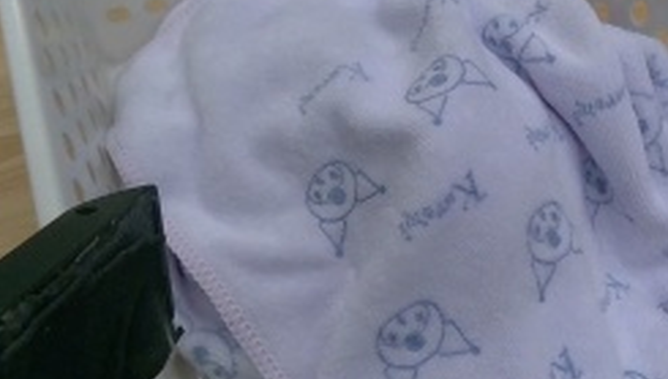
Operator: What's the depth of the basket at (50, 20) in this frame?
Robot: approx. 19.4 cm
Operator: What's the depth of the cloth at (464, 320) in this frame?
Robot: approx. 16.1 cm
Operator: What's the depth of the spot at pixel (563, 115) in this frame?
Robot: approx. 19.2 cm
Operator: What's the depth of the spot at pixel (156, 77) in this frame?
Robot: approx. 21.9 cm
Operator: What's the depth of the spot at pixel (66, 58) in this frame?
Robot: approx. 19.9 cm
Operator: What's the depth of the spot at pixel (88, 132) in this frame?
Robot: approx. 19.1 cm
